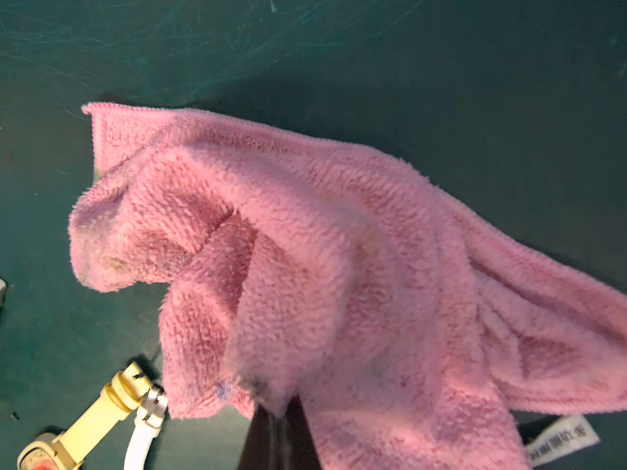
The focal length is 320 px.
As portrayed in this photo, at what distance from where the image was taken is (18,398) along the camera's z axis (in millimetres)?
170

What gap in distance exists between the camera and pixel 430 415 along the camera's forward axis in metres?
0.123

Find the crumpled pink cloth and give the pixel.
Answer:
(334, 266)

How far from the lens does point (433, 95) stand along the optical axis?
0.128m

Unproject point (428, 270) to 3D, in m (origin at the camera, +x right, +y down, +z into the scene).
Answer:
(0.038, 0.011, 0.117)

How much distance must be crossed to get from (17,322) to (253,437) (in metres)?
0.174

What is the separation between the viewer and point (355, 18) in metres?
0.127

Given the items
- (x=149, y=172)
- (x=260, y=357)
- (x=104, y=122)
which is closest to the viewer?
(x=260, y=357)

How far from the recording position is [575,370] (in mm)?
127

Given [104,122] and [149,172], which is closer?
[149,172]

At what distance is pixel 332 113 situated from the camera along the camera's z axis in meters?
0.132

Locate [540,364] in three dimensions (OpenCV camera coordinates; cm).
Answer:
(8.0, 4.3, 12.9)

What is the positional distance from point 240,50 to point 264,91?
20mm

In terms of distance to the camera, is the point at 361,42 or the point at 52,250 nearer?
the point at 361,42

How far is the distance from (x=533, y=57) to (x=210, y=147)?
0.387 ft

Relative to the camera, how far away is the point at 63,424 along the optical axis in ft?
0.550

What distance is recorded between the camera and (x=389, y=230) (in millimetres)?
118
